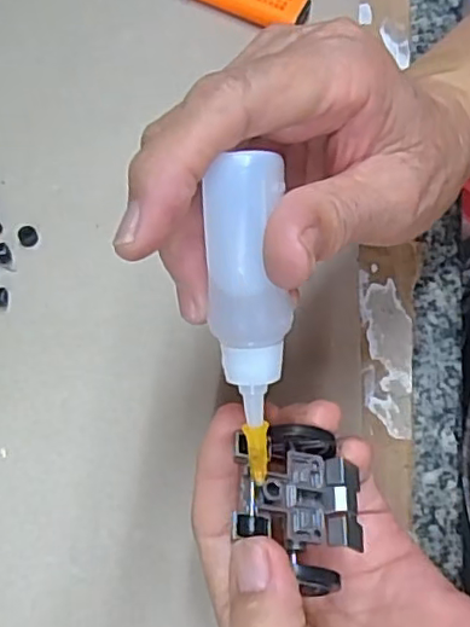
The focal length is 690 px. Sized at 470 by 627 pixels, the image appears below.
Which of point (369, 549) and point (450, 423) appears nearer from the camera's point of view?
point (369, 549)

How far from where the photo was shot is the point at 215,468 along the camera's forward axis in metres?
0.216

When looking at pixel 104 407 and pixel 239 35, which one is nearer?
pixel 104 407

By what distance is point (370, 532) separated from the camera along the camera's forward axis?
0.803 feet

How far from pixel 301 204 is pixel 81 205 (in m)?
0.195

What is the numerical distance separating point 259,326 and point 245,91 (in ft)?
0.196

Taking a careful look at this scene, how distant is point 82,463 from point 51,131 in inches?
6.99

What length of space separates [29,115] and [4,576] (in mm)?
230

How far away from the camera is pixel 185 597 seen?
271mm

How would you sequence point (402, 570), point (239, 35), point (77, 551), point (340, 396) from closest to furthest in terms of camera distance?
1. point (402, 570)
2. point (77, 551)
3. point (340, 396)
4. point (239, 35)

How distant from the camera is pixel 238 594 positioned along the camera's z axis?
0.616 ft

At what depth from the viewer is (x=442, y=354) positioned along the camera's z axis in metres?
0.321

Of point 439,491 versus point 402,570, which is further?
point 439,491

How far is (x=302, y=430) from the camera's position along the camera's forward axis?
0.719 ft

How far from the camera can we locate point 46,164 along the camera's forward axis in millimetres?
352

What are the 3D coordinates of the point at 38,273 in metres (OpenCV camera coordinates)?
(-0.094, -0.019, 0.328)

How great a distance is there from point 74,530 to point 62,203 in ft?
0.521

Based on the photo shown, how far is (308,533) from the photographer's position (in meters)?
0.207

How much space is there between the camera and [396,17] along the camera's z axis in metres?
0.390

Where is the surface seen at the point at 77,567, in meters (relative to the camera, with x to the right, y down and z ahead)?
(-0.063, 0.102, 0.274)

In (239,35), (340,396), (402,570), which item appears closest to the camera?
(402,570)

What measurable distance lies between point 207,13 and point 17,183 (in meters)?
0.144

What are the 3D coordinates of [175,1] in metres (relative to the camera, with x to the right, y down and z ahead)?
(-0.033, -0.175, 0.388)
